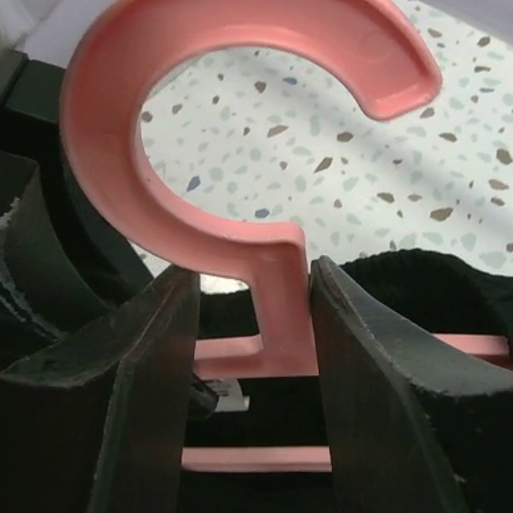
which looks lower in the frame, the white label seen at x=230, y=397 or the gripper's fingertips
the white label seen at x=230, y=397
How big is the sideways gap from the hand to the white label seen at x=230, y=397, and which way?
left 0.9 centimetres
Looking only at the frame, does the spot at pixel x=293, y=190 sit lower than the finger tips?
no
